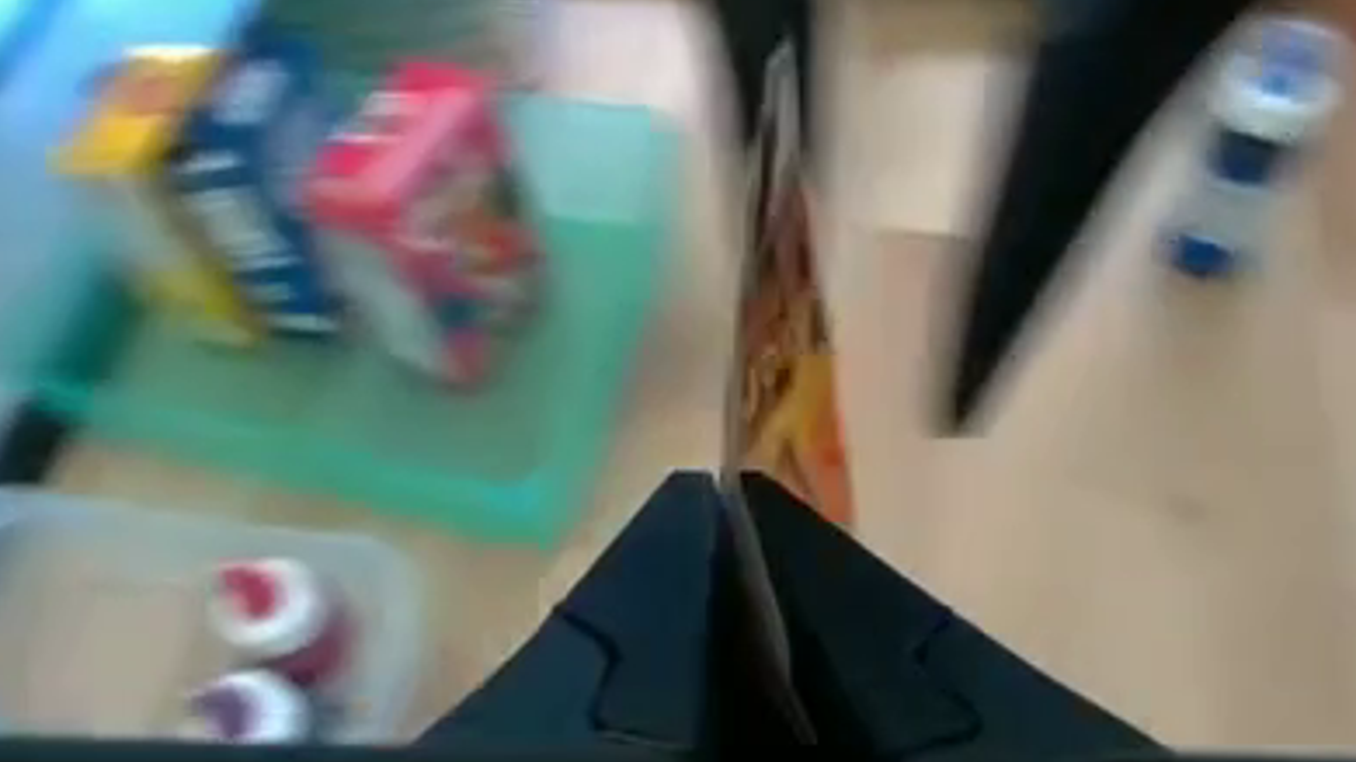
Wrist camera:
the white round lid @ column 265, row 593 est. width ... 35 millimeters
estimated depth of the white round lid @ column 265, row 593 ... 340 millimeters
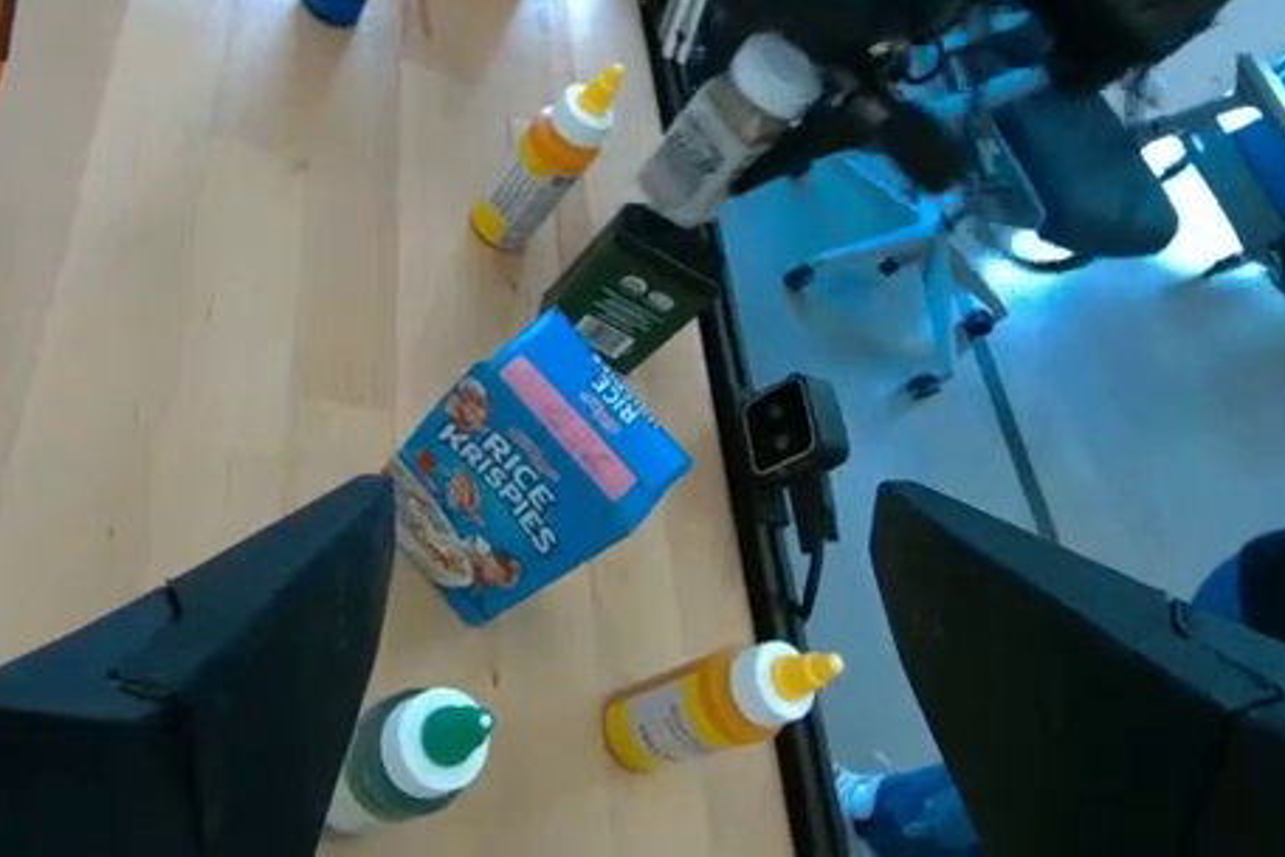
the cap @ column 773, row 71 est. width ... 30 millimeters
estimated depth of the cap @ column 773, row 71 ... 428 millimeters
